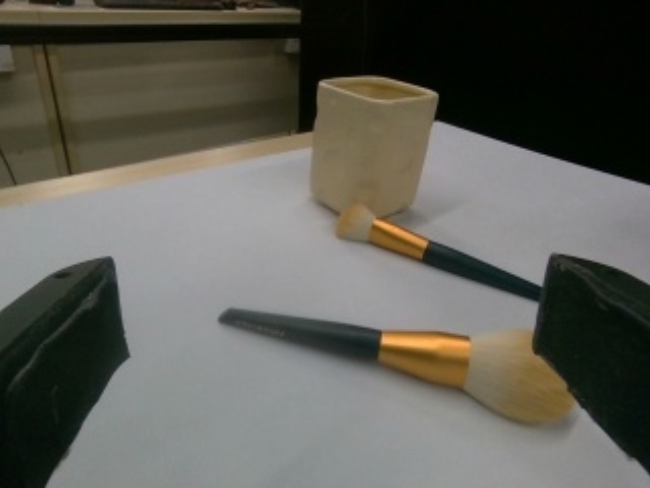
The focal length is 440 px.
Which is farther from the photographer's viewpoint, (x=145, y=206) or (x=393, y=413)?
(x=145, y=206)

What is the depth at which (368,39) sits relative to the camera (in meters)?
1.318

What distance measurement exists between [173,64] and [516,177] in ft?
4.356

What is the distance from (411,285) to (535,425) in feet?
0.394

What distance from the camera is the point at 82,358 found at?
0.230ft

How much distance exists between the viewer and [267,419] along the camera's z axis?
0.699ft

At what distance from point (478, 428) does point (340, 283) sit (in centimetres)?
12.8

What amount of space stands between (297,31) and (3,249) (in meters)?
1.257

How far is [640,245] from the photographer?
0.419 m

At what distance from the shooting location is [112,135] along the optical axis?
4.790 feet

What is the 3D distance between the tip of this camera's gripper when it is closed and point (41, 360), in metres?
0.068

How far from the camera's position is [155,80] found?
4.819 ft

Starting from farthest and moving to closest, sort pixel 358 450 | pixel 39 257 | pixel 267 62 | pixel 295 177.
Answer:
pixel 267 62 → pixel 295 177 → pixel 39 257 → pixel 358 450

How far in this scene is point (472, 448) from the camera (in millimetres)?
215

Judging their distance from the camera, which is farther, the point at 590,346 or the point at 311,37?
the point at 311,37

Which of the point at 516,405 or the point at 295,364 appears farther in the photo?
the point at 295,364

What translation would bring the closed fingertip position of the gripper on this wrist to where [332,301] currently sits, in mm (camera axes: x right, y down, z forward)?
(5, 31, 183)

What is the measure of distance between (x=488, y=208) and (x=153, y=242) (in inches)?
12.63

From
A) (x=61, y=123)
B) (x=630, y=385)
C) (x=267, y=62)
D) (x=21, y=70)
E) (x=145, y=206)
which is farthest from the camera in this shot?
(x=267, y=62)

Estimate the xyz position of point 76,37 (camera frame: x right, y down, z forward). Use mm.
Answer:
(-549, -456, 922)

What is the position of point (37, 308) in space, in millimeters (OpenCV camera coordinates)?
(-44, 10, 63)

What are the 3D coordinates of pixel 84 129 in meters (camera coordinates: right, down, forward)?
(-0.796, -0.380, 1.387)

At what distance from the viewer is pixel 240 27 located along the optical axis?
1.185 metres

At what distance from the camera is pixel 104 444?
7.48 inches

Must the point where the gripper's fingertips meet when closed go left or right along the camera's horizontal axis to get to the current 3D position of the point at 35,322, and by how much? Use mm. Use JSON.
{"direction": "left", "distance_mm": 41}

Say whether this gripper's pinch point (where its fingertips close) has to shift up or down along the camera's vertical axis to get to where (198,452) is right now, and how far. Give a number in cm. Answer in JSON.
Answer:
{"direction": "down", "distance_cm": 8.6}

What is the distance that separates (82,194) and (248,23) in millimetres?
987
